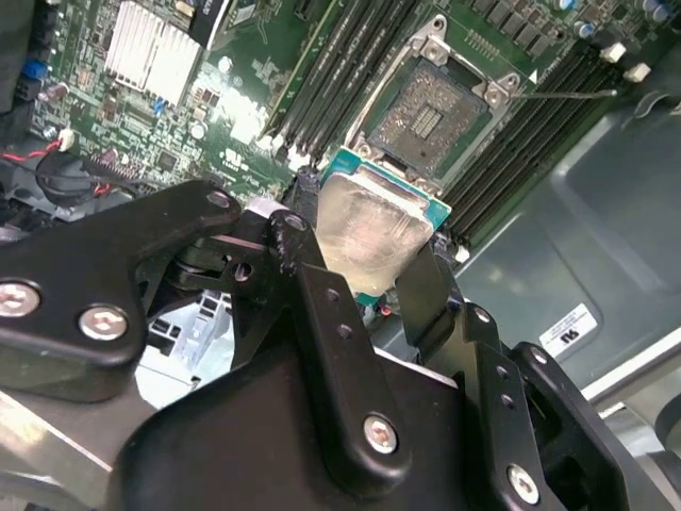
Question: Need depth of the cpu at pixel <374, 228> from the camera.
Answer: 14.4 centimetres.

Question: Please report the distance between the lens and the thin locking lever at pixel <570, 94>.
Answer: 25.0 centimetres.

Question: What's the camera-distance offset of the spot at pixel <602, 297> beyond the spot at pixel <398, 201>?
Answer: 6.5 centimetres.

Question: Depth estimate for the spot at pixel <508, 49>, please.
Answer: 23.9 centimetres.

